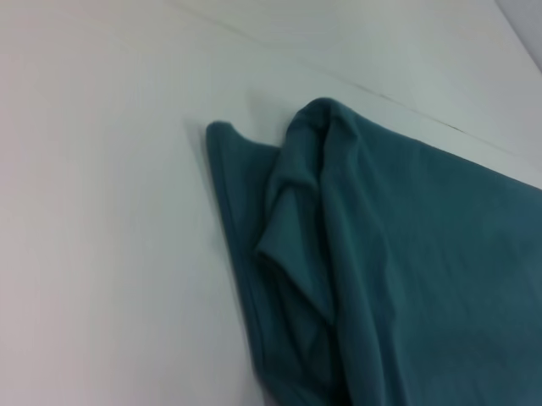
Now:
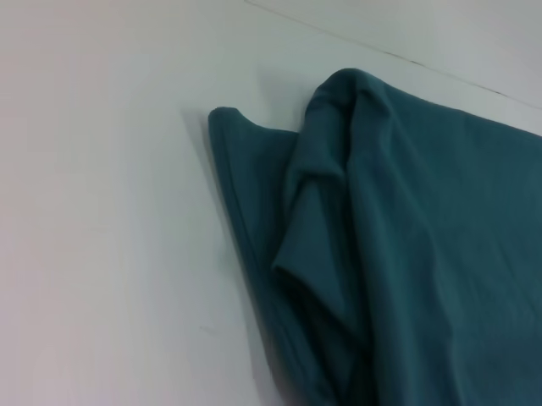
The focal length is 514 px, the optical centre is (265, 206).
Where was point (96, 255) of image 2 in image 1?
[115, 233]
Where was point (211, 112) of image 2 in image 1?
[208, 125]
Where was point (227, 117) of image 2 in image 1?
[222, 130]
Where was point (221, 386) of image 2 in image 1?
[211, 342]
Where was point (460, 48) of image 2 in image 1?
[422, 86]
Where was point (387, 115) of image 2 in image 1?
[355, 138]
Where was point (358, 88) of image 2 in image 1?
[332, 115]
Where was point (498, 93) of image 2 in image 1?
[453, 128]
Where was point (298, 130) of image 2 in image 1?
[280, 146]
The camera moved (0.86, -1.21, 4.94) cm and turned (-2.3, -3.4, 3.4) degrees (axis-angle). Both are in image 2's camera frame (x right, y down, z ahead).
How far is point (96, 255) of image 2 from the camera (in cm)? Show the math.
Same point in image 1: (115, 233)
Lens distortion: small
Without the rotation = (115, 233) rotated by (2.3, 3.4, -3.4) degrees = (149, 220)
Shift in x = 149 - 96 = 53 px
Pixels from centre = 149 - 265 = -116 px
Depth = (focal length · move right - pixels from centre · move ahead) / shift = (514 · 0.86 - (-116) · 4.94) / 53 = (442.04 - (-573.04)) / 53 = 1015.08 / 53 = 19.2 cm
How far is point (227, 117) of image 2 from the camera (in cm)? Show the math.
Same point in image 1: (222, 130)
Lens distortion: small
Without the rotation = (222, 130) rotated by (2.3, 3.4, -3.4) degrees = (247, 111)
Shift in x = 247 - 227 = 20 px
Pixels from centre = 247 - 265 = -18 px
Depth = (focal length · move right - pixels from centre · move ahead) / shift = (514 · 0.86 - (-18) · 4.94) / 20 = (442.04 - (-88.92)) / 20 = 530.96 / 20 = 26.5 cm
